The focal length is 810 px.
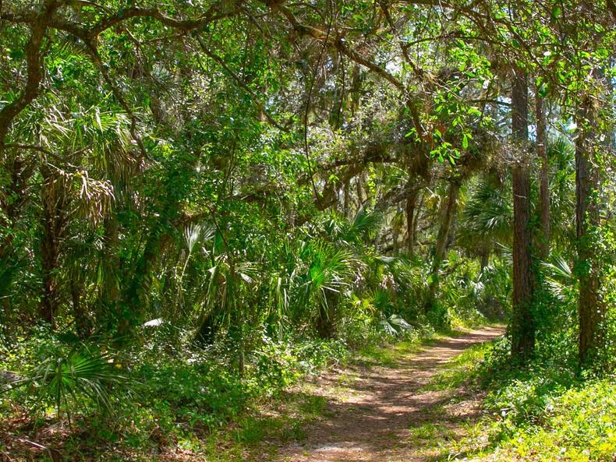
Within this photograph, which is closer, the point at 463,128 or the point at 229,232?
the point at 463,128

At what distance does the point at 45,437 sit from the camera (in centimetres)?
763

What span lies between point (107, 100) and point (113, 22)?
12.4ft

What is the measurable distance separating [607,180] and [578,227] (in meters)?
1.48

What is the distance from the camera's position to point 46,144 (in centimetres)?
971

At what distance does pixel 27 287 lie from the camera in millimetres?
10519

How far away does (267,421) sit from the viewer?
35.5 ft

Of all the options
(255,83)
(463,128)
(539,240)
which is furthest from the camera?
(539,240)

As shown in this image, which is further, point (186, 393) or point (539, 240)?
point (539, 240)

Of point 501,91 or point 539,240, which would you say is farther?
point 539,240

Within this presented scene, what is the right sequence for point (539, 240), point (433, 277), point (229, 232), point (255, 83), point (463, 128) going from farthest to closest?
point (433, 277) > point (539, 240) > point (229, 232) > point (255, 83) > point (463, 128)

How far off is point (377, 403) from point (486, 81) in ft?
21.4

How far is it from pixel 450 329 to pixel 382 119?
37.6ft

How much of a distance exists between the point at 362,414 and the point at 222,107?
16.7 feet

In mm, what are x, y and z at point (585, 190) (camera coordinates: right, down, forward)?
(4331, -634, 12582)

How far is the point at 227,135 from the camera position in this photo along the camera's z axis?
11.4 m

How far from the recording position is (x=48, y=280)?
11.1 m

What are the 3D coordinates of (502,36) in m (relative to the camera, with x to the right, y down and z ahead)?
(1.78, -1.79, 7.39)

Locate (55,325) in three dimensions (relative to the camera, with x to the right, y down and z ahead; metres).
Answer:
(-3.42, 1.28, 11.16)

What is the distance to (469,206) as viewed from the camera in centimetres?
2779

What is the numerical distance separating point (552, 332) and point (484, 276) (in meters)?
19.3

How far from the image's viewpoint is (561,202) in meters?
19.2

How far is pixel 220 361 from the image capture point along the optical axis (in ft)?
41.2
